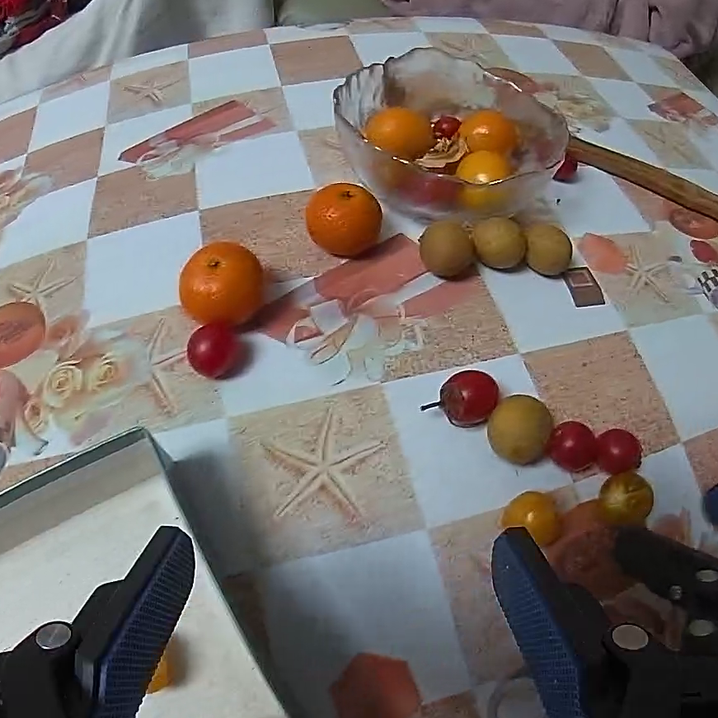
1. Claim one says the red cherry tomato located at [211, 348] is the smaller object; claim two says the bowl located at [426, 80] is the smaller object. Which is wrong, claim two or claim one?
Claim two.
2. If a loop walks image rows from top to bottom, which of the red cherry tomato located at [211, 348] or the yellow cherry tomato located at [532, 512] does it hit first?
The red cherry tomato.
3. If a person looks straight into the lens, is the yellow cherry tomato located at [532, 512] on their left side relative to the red cherry tomato located at [211, 348]?
Yes.
4. A tight bounding box around the yellow cherry tomato located at [532, 512] must grow to also include the red cherry tomato located at [211, 348]. Which side edge has to be pushed outward, the right or left one?
Left.
5. Would someone be mistaken to describe the red cherry tomato located at [211, 348] as bigger than the bowl located at [426, 80]?
Yes.
